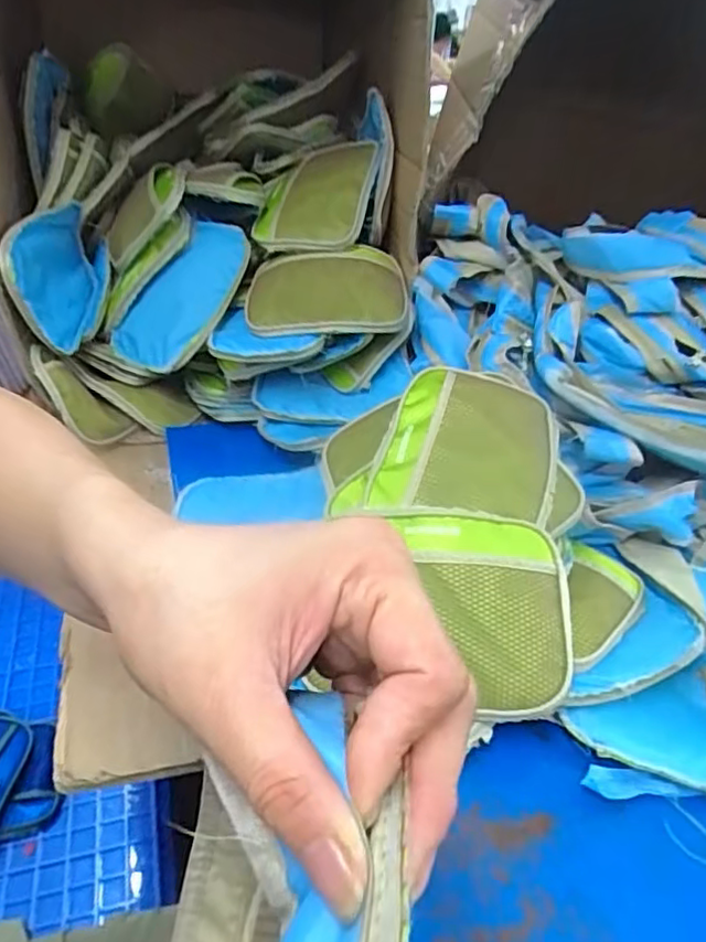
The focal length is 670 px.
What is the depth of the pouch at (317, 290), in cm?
78.1
